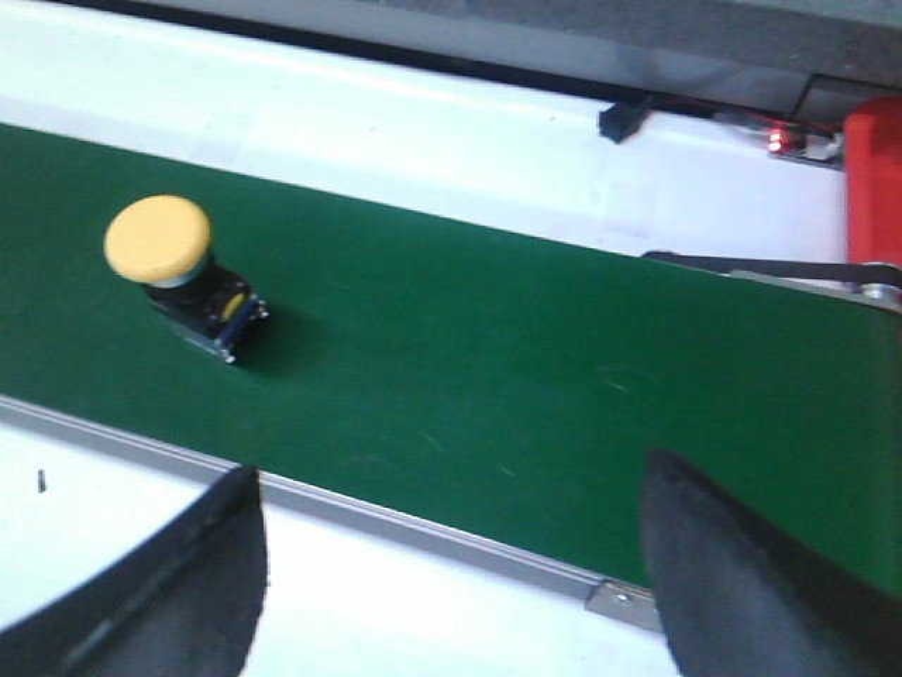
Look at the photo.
| horizontal and vertical TCP correction for the yellow button seen at [158, 239] | Left 10.3 cm; up 1.3 cm |
| end effector tip to the green conveyor belt distance | 18.8 cm |
| the yellow button seen at [158, 239] approach-axis distance ahead of gripper | 14.2 cm |
